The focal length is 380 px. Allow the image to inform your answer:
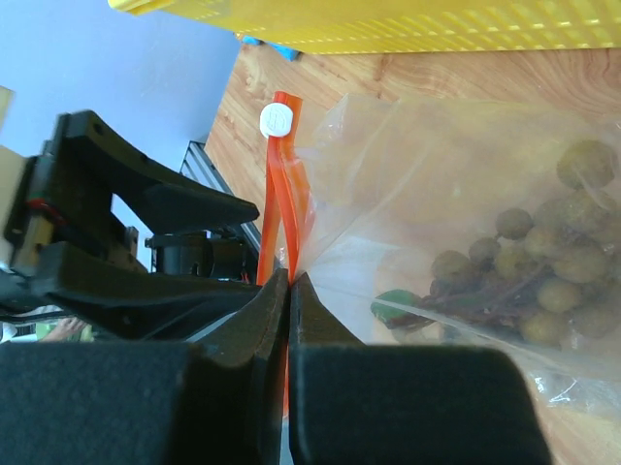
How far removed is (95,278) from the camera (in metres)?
0.161

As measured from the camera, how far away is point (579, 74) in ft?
0.897

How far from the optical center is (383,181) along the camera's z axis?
1.162 feet

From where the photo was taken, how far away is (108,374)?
0.104 ft

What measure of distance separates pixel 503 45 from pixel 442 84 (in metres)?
0.073

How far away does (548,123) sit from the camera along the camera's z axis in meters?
0.292

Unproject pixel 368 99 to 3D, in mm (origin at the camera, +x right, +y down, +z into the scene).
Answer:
(68, -146, 421)

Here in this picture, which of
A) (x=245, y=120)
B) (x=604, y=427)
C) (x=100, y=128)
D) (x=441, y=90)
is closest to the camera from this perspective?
(x=100, y=128)

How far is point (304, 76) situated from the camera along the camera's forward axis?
510mm

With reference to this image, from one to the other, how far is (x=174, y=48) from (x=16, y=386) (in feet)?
2.322

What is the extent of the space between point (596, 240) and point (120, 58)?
0.672m

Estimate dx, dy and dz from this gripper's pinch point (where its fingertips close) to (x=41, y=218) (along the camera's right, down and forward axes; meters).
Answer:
(-0.114, -0.025, 0.020)

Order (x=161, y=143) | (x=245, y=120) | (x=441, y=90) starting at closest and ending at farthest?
(x=441, y=90) < (x=245, y=120) < (x=161, y=143)

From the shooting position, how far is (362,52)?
1.418 feet

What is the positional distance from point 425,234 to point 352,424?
334 mm

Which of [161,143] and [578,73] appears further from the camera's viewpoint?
[161,143]

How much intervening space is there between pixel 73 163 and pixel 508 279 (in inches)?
12.94

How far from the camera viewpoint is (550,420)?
278mm

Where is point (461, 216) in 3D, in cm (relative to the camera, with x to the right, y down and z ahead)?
(13.8, -1.2, 33.7)

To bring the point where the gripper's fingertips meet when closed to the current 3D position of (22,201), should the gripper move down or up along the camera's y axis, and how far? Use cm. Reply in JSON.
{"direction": "up", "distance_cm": 3.3}

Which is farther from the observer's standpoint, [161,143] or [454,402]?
[161,143]

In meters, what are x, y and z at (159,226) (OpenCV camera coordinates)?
(-0.101, -0.003, 0.258)

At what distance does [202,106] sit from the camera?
2.385 feet

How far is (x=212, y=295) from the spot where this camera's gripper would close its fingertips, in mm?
75

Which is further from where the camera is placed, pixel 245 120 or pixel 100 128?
pixel 245 120

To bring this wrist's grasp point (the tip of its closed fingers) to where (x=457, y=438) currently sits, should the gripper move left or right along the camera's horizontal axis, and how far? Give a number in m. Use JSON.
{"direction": "right", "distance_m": 0.018}

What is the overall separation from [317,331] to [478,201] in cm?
29.1
